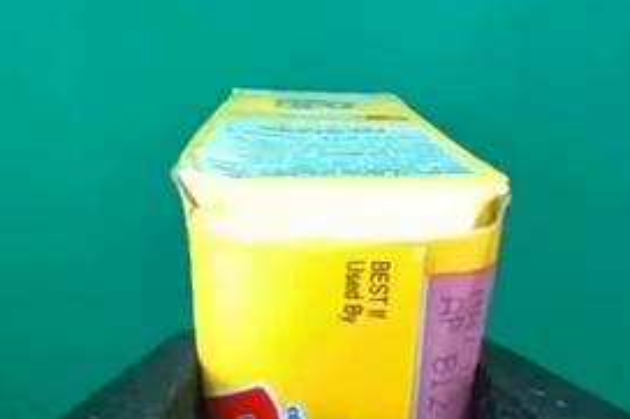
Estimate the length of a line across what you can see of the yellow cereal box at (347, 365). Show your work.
Physical size ≈ 3.3 cm
Edge pixels: (202, 365), (473, 365)
Apparent size = 473 − 202 = 271 px
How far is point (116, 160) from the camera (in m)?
0.23
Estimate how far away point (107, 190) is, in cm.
22.8
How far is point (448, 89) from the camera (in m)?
0.22
